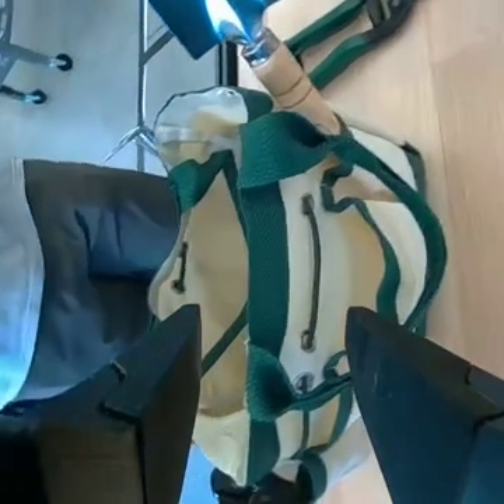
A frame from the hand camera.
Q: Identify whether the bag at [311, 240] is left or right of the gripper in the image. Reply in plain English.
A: Relative to the gripper, the bag at [311, 240] is on the right.
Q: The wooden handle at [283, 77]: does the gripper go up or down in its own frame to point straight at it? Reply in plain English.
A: For pointing at the wooden handle at [283, 77], the required vertical shift in the gripper's own frame is up.
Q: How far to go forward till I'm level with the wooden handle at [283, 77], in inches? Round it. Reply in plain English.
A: Ignoring sideways offset, the wooden handle at [283, 77] is ahead of the fingertips along the tool axis by 4 in.
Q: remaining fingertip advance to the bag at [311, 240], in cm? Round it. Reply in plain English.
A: Along the tool axis, the bag at [311, 240] sits beyond the tool tip by 9 cm.
